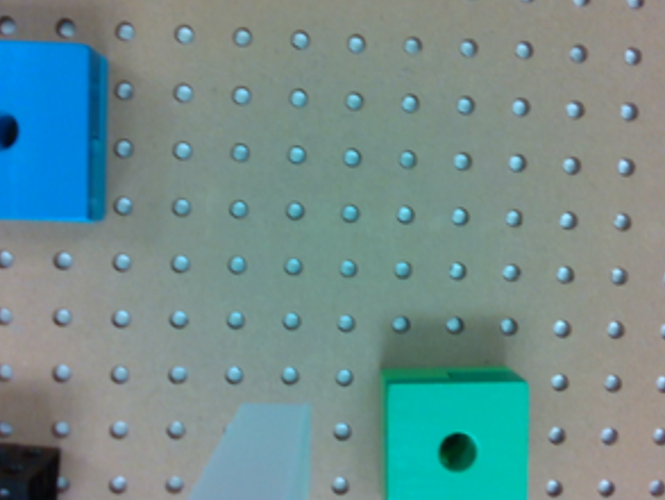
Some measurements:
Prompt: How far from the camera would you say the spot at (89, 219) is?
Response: I'd estimate 28.9 cm.

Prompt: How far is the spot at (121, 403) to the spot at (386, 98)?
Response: The distance is about 18.3 cm.

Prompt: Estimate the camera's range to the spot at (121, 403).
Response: 31.9 cm.

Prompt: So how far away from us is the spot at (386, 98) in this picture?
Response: About 31.5 cm.

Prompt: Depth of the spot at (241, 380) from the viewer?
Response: Approximately 32.1 cm.

